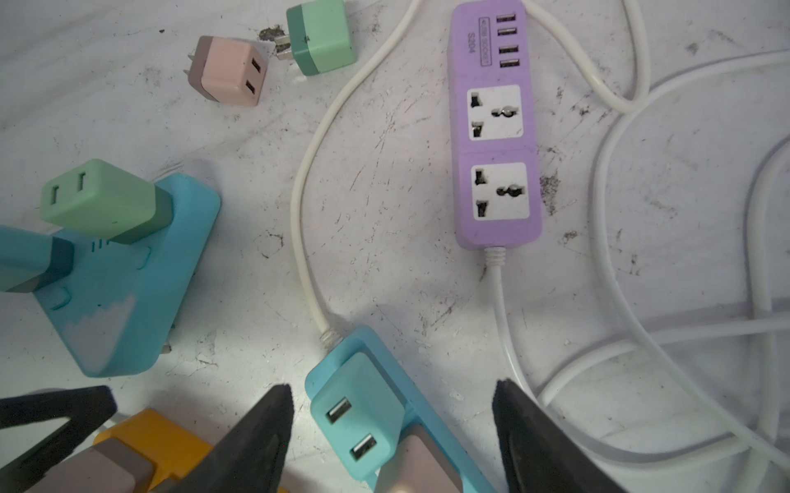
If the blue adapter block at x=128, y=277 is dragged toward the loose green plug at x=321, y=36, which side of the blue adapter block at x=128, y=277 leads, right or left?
right
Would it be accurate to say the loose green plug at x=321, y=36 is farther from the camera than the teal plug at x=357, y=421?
yes
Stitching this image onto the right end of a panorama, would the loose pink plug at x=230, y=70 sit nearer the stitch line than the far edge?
yes
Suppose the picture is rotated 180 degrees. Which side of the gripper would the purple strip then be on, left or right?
left
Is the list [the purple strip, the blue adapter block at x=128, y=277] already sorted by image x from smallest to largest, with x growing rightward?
no
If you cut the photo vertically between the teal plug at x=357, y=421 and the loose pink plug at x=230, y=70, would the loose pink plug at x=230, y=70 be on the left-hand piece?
yes
